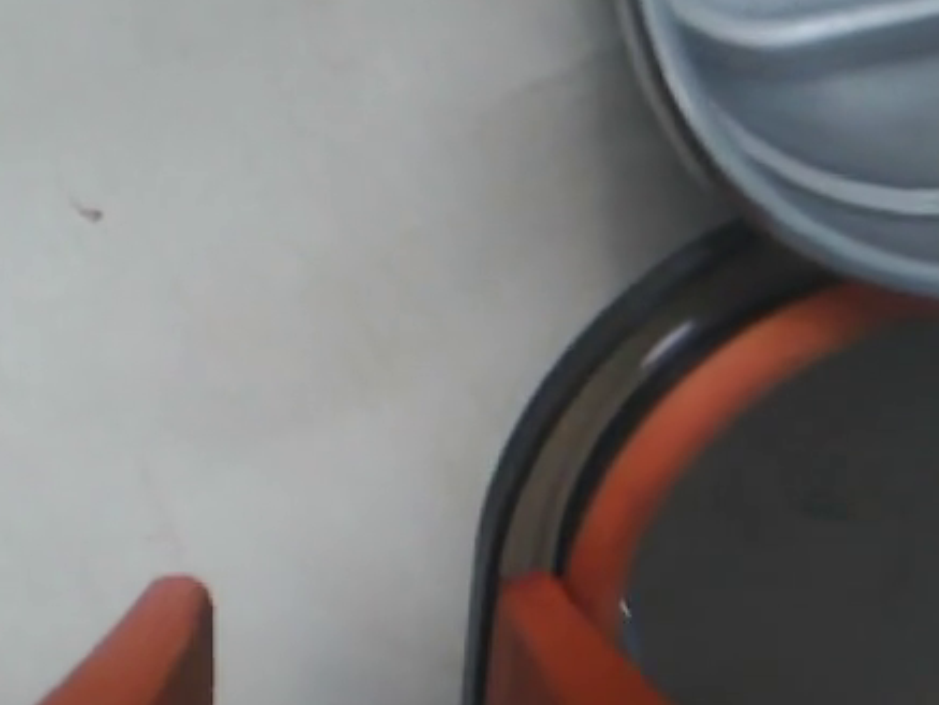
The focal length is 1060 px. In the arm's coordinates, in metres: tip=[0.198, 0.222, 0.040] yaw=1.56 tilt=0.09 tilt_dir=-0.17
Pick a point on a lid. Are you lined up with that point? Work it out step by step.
Lid: pixel (864, 13)
Spot straight below the gripper: (360, 435)
Offset right in the image ≈ 0.058 m
Offset up in the image ≈ 0.066 m
Image right, in the arm's axes = (cos(yaw), sin(yaw)) = (cos(1.56), sin(1.56)) = (0.011, 1.000)
Image up, in the arm's axes = (-sin(yaw), cos(yaw)) = (-1.000, 0.011)
Move = offset right × image right + offset up × image up = 0.058 × (0.011, 1.000) + 0.066 × (-1.000, 0.011) = (-0.065, 0.059) m
Target = tip + move = (0.198, 0.222) + (-0.065, 0.059) = (0.133, 0.281) m
Length of the move = √((-0.065)² + 0.059²) = 0.088 m
Lined up (within 0.02 m)? 0.088 ≥ 0.02, so no
